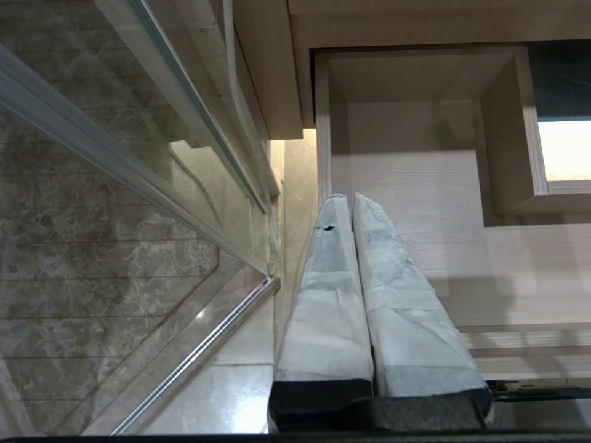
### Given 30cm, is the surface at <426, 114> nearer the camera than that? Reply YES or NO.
NO

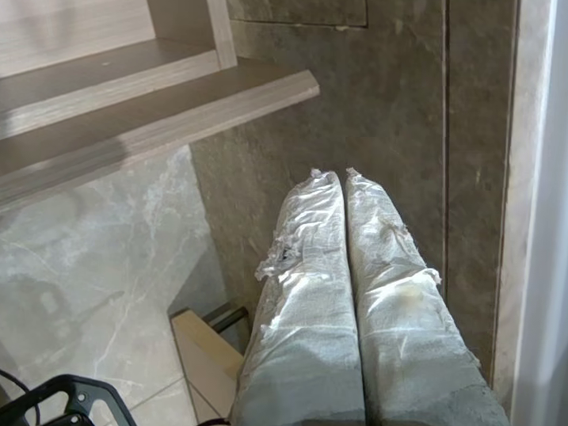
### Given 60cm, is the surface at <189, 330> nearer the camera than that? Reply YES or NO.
NO

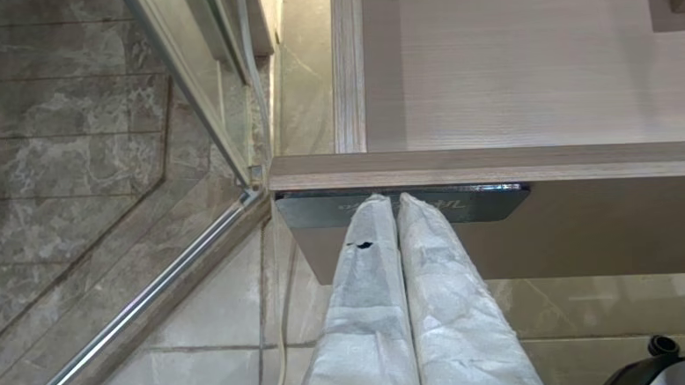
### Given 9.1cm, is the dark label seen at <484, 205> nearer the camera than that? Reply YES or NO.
NO

